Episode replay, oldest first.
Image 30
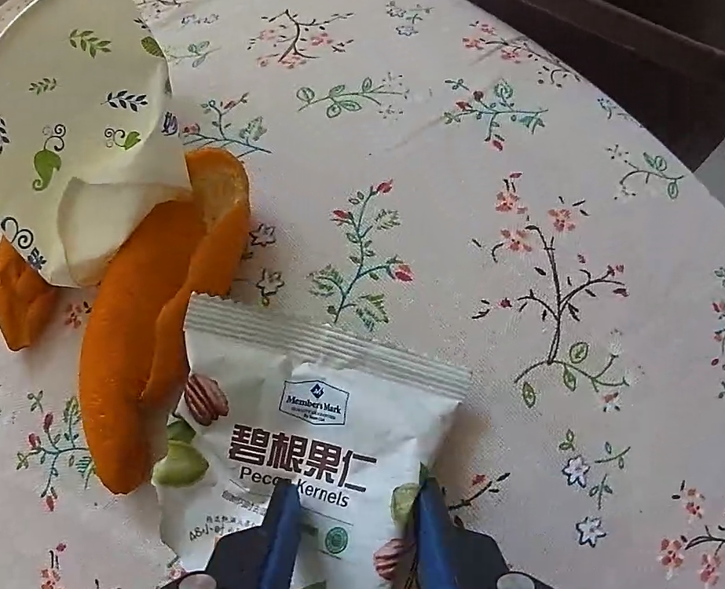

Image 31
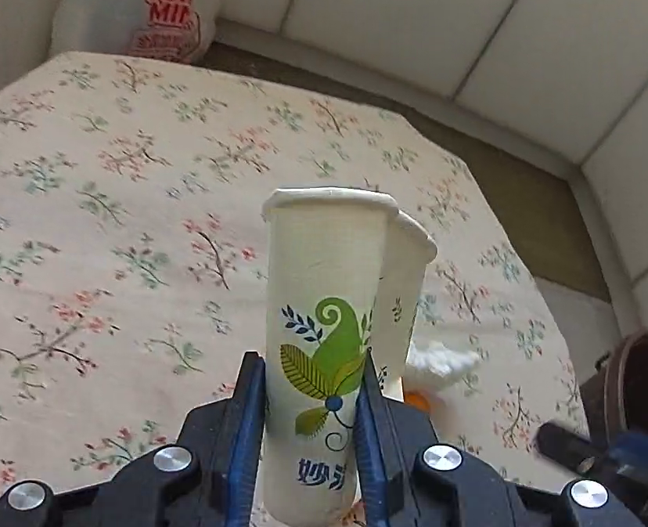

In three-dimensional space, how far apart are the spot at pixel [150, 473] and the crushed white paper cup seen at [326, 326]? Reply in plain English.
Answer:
That's roughly 4.5cm.
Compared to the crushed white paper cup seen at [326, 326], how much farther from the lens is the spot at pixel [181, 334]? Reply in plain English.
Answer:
About 18.4cm.
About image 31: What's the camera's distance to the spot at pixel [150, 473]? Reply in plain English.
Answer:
Estimated at 7.1cm.
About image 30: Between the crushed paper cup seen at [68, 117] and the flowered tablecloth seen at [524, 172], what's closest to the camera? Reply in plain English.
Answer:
The crushed paper cup is nearer the lens.
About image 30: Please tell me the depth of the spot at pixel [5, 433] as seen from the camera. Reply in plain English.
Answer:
It's about 13.6cm away.
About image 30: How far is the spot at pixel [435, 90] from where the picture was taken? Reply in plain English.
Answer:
18.7cm from the camera.
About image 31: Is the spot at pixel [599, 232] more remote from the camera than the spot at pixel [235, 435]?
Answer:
Yes.
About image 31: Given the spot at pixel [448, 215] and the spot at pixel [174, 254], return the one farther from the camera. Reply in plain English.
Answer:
The spot at pixel [448, 215] lies farther out.
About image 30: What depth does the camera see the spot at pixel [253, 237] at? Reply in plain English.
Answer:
It's roughly 16.1cm from the lens.
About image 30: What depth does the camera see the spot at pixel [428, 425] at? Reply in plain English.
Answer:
The camera is 11.7cm from the spot at pixel [428, 425].
